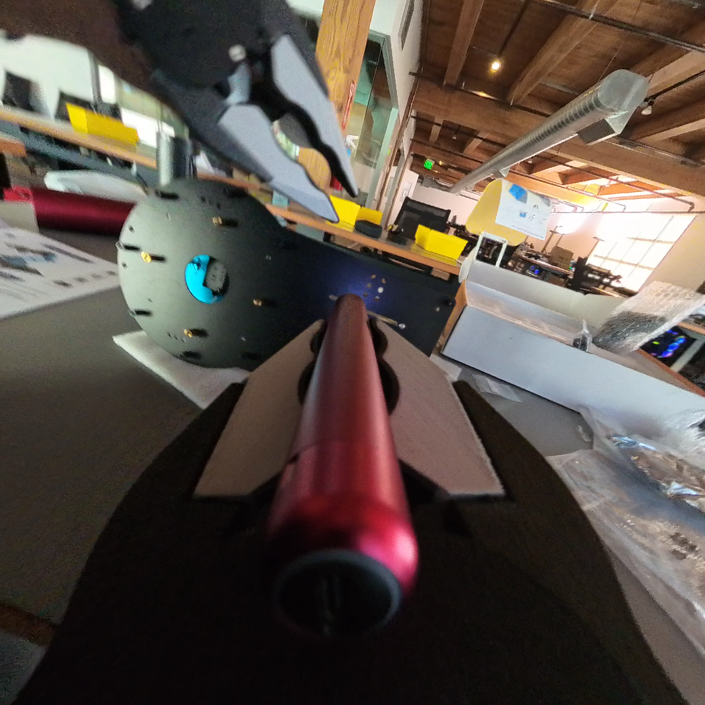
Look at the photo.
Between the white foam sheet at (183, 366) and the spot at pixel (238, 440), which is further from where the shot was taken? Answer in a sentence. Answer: Of the spot at pixel (238, 440) and the white foam sheet at (183, 366), the one sitting further away is the white foam sheet at (183, 366).
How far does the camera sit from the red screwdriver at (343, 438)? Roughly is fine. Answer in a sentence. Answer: The distance from the camera to the red screwdriver at (343, 438) comes out to 6 centimetres.
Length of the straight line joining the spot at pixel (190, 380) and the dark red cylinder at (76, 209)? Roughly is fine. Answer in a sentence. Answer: The vector from the spot at pixel (190, 380) to the dark red cylinder at (76, 209) has a length of 43 centimetres.
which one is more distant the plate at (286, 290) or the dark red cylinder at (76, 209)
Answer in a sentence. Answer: Of the plate at (286, 290) and the dark red cylinder at (76, 209), the one farther from the camera is the dark red cylinder.
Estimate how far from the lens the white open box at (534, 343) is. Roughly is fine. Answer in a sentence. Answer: The range from the camera to the white open box at (534, 343) is 42 centimetres.
